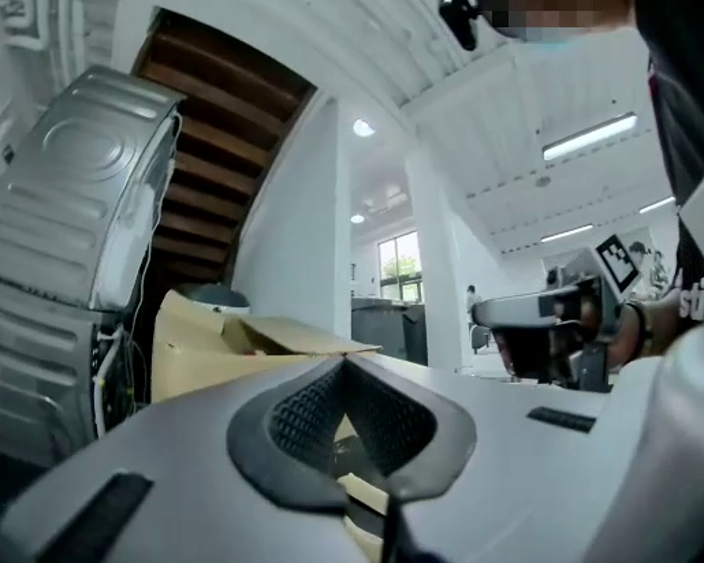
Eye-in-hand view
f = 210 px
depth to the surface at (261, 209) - 70.1 inches
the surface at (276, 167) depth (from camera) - 65.3 inches
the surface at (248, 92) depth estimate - 38.2 inches
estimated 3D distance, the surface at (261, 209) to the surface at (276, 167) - 16.9 inches
